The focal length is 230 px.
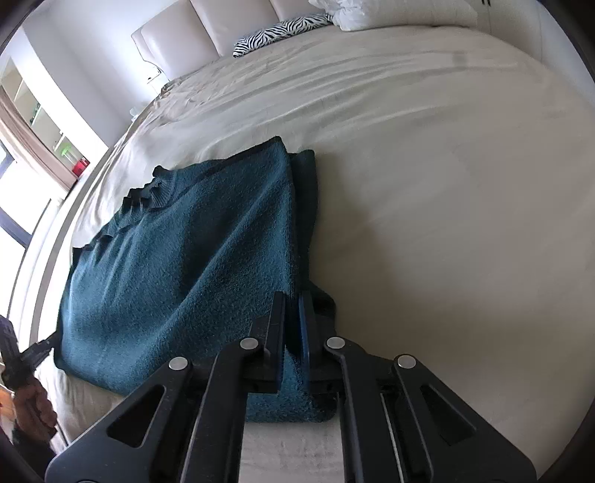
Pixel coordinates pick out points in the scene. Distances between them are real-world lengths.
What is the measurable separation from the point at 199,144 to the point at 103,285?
0.299 meters

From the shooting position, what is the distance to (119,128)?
1647 millimetres

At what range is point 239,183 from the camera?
0.230 m

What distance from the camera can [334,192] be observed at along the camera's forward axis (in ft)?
0.669

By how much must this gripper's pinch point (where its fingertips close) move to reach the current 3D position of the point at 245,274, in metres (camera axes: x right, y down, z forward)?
(-0.032, -0.013, 0.036)

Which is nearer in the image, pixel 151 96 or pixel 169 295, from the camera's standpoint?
pixel 169 295

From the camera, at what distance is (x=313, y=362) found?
0.070m

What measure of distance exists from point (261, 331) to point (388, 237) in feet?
0.395

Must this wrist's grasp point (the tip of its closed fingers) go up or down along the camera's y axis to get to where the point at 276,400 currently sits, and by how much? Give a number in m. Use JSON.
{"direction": "down", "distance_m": 0.067}

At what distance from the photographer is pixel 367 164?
8.04 inches

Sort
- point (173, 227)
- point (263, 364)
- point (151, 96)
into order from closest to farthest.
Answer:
point (263, 364)
point (173, 227)
point (151, 96)

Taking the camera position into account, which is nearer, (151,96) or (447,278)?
(447,278)

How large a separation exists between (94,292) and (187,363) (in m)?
0.326

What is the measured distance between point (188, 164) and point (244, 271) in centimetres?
27.3

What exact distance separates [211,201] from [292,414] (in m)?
0.206

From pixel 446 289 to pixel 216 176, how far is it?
249 millimetres

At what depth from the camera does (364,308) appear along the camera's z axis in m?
0.141

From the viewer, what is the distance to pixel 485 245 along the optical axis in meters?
0.122

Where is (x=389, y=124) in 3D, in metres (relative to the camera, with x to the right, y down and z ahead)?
(0.116, -0.134, 0.219)

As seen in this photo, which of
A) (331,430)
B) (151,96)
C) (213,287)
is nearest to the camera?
(331,430)

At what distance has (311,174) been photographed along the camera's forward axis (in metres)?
0.216

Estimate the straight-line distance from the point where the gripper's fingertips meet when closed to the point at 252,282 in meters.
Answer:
0.041

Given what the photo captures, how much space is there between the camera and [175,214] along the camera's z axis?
0.789 feet

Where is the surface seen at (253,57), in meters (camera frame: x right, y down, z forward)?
(-0.153, -0.815, 0.759)

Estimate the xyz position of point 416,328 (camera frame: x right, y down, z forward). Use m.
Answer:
(0.081, 0.055, 0.120)

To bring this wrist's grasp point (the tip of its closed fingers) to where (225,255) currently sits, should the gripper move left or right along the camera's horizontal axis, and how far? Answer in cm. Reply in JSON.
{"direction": "left", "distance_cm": 5.0}

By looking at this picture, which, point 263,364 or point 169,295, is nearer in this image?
point 263,364
